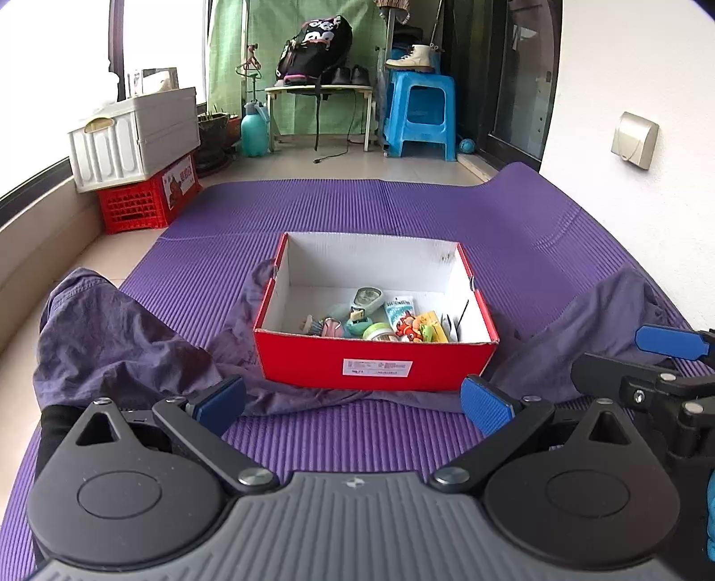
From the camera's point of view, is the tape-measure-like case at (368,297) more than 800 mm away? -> No.
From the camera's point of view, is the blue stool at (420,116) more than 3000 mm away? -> No.
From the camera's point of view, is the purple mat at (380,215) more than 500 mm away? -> Yes.
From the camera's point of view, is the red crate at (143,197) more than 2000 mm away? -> No.
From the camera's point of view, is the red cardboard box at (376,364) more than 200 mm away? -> Yes.
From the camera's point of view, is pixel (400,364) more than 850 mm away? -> No.
